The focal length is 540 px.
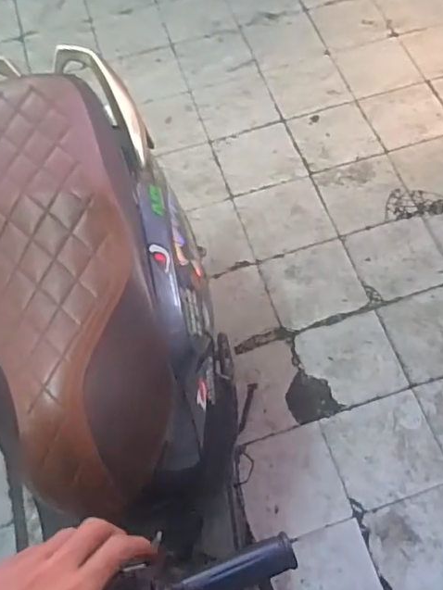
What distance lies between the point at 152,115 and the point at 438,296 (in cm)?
136.4

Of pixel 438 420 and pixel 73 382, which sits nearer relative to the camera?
pixel 73 382

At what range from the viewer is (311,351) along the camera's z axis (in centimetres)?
166.2

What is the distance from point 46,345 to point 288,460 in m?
0.86

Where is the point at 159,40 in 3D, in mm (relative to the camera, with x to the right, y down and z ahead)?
(-237, -1066, 2611)

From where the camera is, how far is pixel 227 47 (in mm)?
2518

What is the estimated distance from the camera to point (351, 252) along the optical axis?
1.85 m

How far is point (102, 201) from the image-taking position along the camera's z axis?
974mm

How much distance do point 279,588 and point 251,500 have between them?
250 millimetres

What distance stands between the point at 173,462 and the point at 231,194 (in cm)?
126.3

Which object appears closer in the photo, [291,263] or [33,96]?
[33,96]

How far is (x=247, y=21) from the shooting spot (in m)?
2.58

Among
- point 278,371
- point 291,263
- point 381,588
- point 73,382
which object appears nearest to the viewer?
point 73,382

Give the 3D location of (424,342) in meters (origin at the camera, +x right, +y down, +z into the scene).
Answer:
(0.634, 0.148, 1.594)

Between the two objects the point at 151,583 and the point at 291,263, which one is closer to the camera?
the point at 151,583

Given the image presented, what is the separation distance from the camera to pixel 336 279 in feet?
5.91

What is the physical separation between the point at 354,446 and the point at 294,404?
0.23 m

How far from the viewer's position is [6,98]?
3.526ft

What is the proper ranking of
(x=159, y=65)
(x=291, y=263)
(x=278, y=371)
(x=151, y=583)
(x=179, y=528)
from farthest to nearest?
(x=159, y=65)
(x=291, y=263)
(x=278, y=371)
(x=179, y=528)
(x=151, y=583)

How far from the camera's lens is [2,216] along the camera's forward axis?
3.170 ft

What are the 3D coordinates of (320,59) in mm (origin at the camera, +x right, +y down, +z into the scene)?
(429, -948, 2386)

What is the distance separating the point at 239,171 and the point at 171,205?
3.461 feet

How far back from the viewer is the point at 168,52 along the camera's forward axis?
256.4 cm
